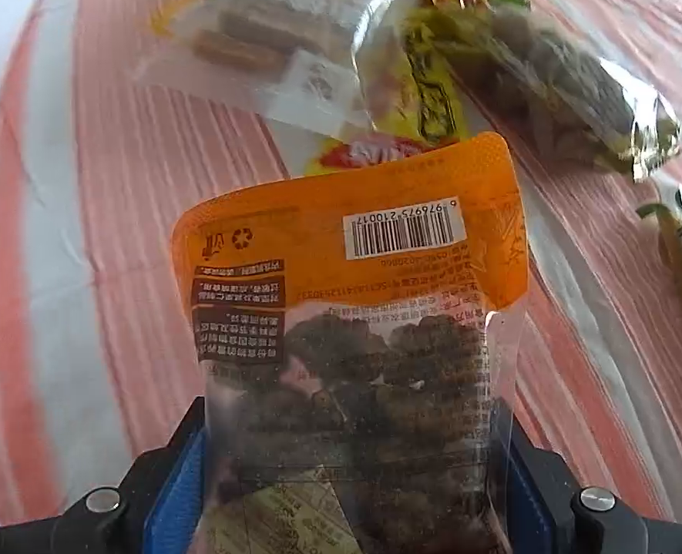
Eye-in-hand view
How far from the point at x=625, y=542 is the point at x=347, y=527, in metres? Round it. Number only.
0.06
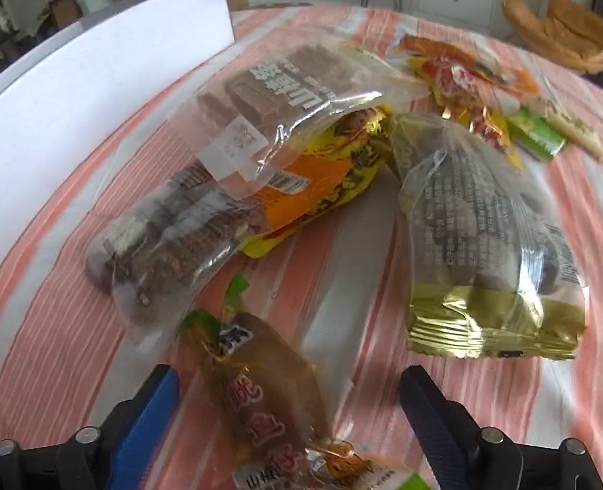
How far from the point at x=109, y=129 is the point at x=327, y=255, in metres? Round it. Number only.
0.24
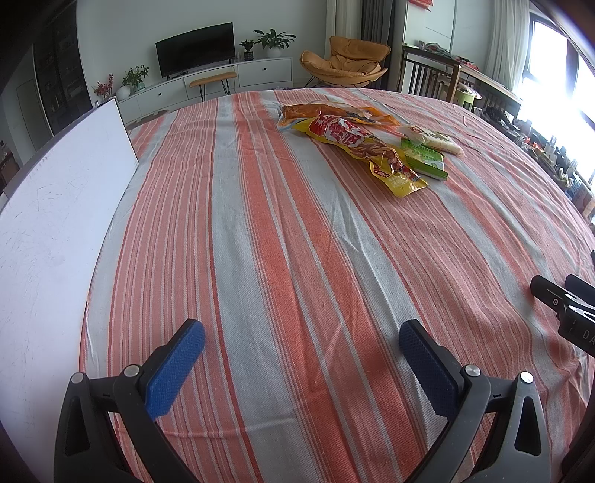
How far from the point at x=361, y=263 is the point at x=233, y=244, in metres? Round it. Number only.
0.08
